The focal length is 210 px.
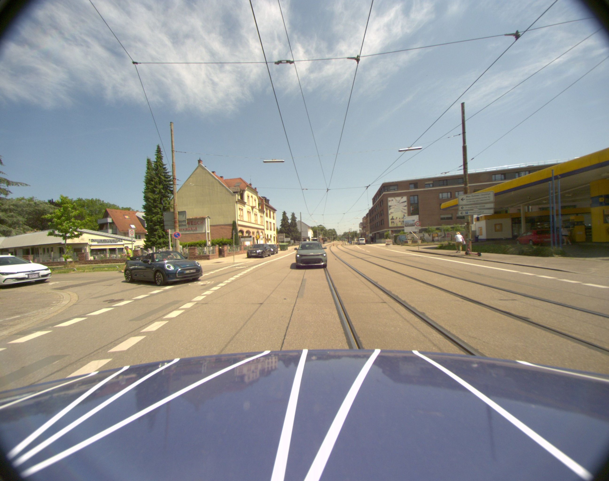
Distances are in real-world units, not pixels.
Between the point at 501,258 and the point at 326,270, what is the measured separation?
10.8m

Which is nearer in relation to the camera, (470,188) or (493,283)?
(493,283)

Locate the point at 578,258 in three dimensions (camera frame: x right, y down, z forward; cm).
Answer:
(1398, 81, 1098)

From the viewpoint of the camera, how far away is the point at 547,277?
7.54 metres

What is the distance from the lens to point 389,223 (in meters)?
61.1

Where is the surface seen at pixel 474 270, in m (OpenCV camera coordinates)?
(7.55, 1.22, 9.55)

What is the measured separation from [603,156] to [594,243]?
8.20 metres

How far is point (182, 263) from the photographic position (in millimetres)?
9536

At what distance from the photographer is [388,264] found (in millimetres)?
13015

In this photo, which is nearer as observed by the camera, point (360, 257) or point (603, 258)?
point (603, 258)

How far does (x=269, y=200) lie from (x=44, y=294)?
2065 inches

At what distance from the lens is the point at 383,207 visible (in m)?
63.7

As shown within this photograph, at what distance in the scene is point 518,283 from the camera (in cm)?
688

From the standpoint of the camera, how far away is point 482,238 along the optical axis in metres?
30.8

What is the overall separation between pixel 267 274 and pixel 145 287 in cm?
535

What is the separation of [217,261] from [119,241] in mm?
17802

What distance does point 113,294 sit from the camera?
25.7 feet

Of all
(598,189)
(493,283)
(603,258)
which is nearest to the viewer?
(493,283)

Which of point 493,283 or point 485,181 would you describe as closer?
point 493,283

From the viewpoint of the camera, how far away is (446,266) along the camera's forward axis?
11.1m

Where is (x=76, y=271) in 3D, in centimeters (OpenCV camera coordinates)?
(-1704, 210, 1587)

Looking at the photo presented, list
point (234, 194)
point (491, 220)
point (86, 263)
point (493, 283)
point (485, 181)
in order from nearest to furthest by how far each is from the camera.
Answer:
1. point (493, 283)
2. point (86, 263)
3. point (491, 220)
4. point (234, 194)
5. point (485, 181)

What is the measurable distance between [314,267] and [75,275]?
54.2 ft
